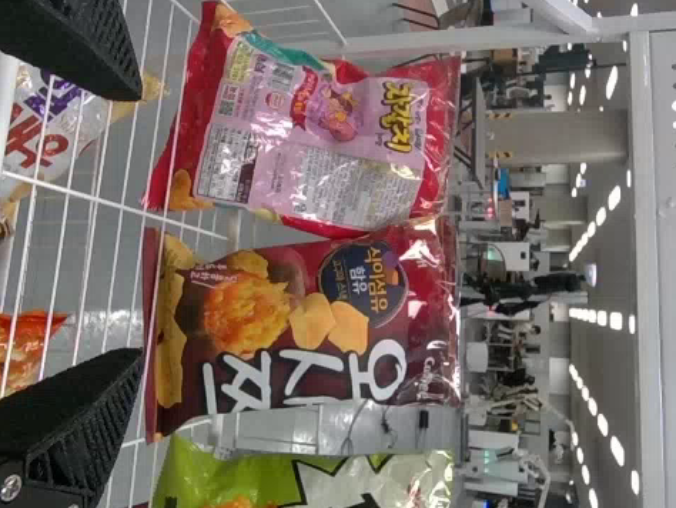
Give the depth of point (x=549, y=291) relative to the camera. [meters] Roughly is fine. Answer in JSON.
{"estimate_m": 3.99}
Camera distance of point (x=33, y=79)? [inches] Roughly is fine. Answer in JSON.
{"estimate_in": 19}
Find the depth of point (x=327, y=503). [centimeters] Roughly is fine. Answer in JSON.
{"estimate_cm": 42}
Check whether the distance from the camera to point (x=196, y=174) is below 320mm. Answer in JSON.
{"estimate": false}
